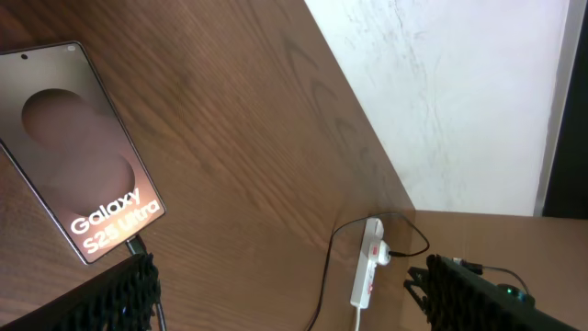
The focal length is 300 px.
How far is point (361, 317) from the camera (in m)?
0.715
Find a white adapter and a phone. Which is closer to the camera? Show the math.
White adapter: pixel (374, 256), depth ≈ 67.0 cm
Phone: pixel (68, 146), depth ≈ 22.5 cm
Comparison: 22.5 < 67.0
Closer: phone
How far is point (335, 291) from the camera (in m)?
0.604
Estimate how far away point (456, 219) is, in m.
1.054
